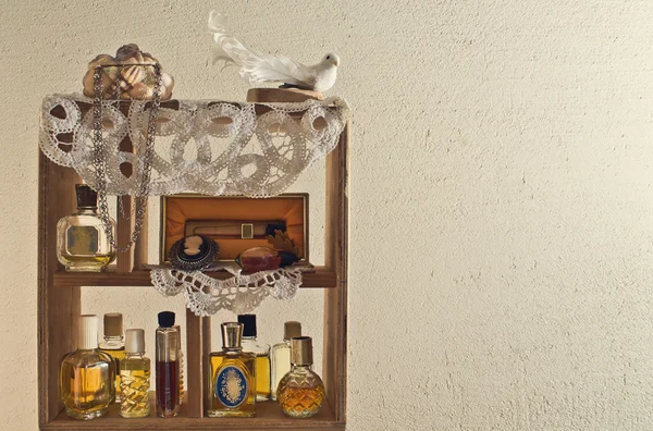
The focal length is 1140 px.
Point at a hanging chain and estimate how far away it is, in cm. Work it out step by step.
Pixel: (145, 163)
Edge pixels: (121, 250), (143, 65)
Span in pixels = sqrt((143 - 121)^2 + (250 - 65)^2) = 186 px
Physical span: about 13.5 cm
Distance = focal length * physical span / span in pixels = 1140 * 13.5 / 186 = 82.7 cm
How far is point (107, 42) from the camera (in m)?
1.026
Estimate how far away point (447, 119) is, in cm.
104.9
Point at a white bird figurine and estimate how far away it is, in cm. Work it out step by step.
Pixel: (269, 62)
Edge pixels: (213, 39), (332, 85)
Span in pixels = sqrt((332 - 213)^2 + (85 - 39)^2) = 128 px
Physical span: about 9.7 cm
Distance = focal length * physical span / span in pixels = 1140 * 9.7 / 128 = 86.4 cm
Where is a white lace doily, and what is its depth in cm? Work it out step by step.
Pixel: (196, 143)
Edge pixels: (39, 140), (335, 145)
Span in pixels = sqrt((335 - 39)^2 + (145 - 140)^2) = 296 px
Physical span: about 21.7 cm
Distance = focal length * physical span / span in pixels = 1140 * 21.7 / 296 = 83.6 cm
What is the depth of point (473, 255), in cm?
105.1
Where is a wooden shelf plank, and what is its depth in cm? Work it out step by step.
Pixel: (145, 278)
Edge pixels: (53, 278), (334, 278)
Span in pixels = 334 - 53 = 281 px
Physical span: about 20.9 cm
Distance = focal length * physical span / span in pixels = 1140 * 20.9 / 281 = 84.8 cm
